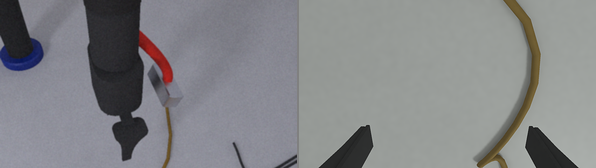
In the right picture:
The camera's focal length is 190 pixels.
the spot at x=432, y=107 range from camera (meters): 0.180
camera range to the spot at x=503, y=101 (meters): 0.176
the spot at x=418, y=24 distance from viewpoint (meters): 0.151
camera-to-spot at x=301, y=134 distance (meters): 0.194
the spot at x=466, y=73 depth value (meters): 0.166
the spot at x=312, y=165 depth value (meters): 0.211
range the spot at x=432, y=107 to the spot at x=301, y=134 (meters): 0.137
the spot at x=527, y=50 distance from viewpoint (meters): 0.157
